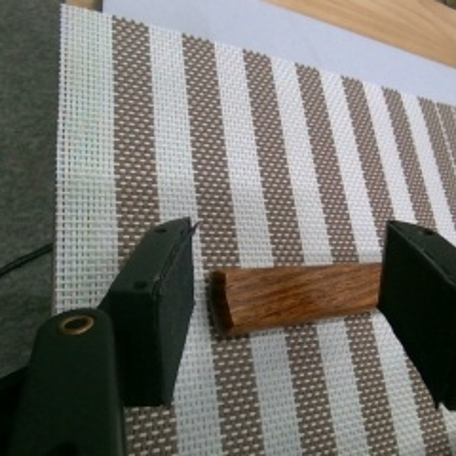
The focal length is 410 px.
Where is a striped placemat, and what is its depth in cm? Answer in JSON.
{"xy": [228, 137], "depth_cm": 13.4}
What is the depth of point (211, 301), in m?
0.11
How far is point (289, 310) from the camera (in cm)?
11.4
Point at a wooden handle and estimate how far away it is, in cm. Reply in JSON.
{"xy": [268, 299], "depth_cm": 11.2}
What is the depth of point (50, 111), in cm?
82.5
